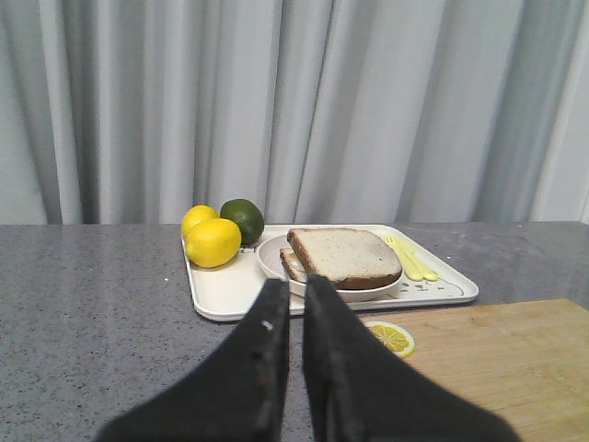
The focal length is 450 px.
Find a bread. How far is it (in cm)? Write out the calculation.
Location: (351, 257)
Edge pixels: (297, 258), (398, 258)
Apparent size = 398 - 297 = 101 px
True size ≈ 13.8 cm
Distance = focal length · true size / apparent size = 450 · 13.8 / 101 = 61.5 cm
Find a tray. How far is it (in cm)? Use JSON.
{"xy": [225, 290], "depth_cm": 55.3}
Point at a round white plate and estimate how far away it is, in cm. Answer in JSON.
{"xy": [269, 250], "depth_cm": 65.5}
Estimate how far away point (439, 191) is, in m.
0.960
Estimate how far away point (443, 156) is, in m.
0.936
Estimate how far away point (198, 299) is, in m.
0.526
